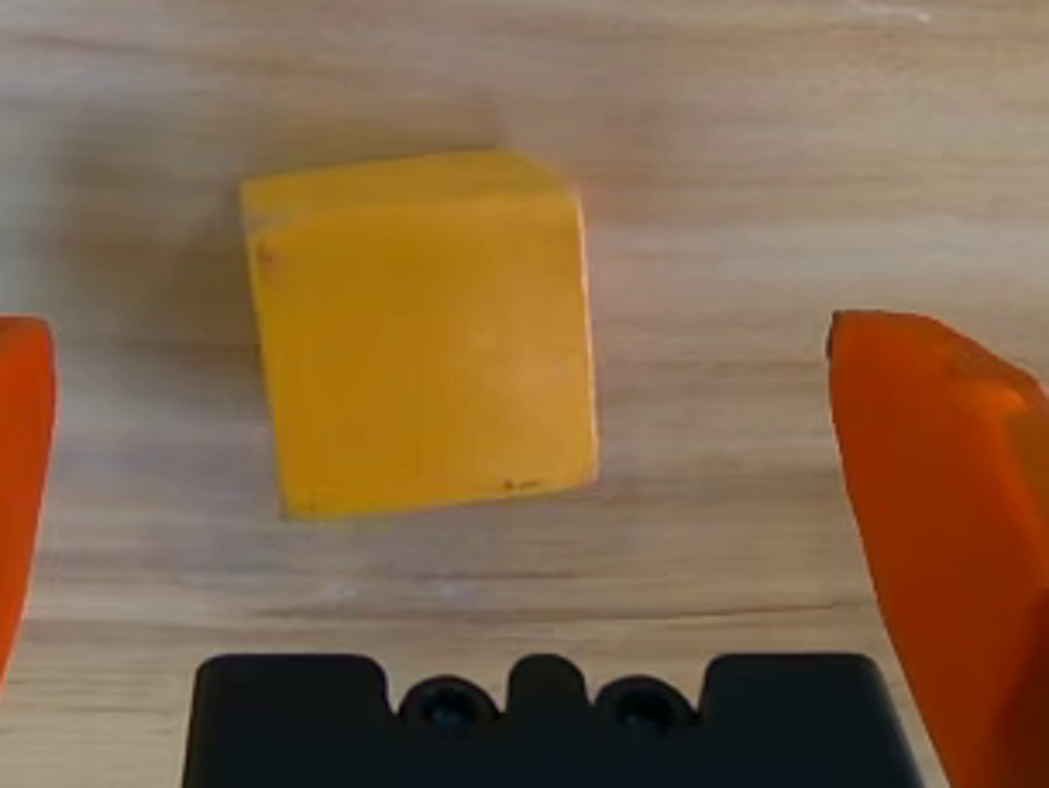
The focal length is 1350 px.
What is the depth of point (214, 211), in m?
0.196
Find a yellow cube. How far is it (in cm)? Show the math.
Location: (417, 283)
Edges: (263, 352), (587, 311)
Apparent span = sqrt((587 - 263)**2 + (352 - 311)**2) = 327 px
True span ~ 4.0 cm
Depth = focal length * true span / apparent span = 1350 * 4.0 / 327 = 16.5 cm
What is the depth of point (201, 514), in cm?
20.7
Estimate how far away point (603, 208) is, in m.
0.203
